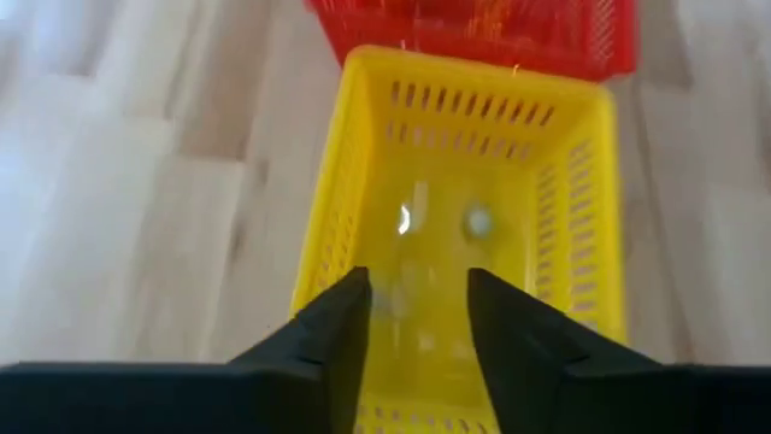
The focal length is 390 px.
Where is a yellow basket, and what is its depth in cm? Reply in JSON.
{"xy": [578, 229], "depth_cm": 16.1}
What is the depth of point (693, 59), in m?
0.25
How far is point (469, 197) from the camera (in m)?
0.21
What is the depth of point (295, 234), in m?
0.20
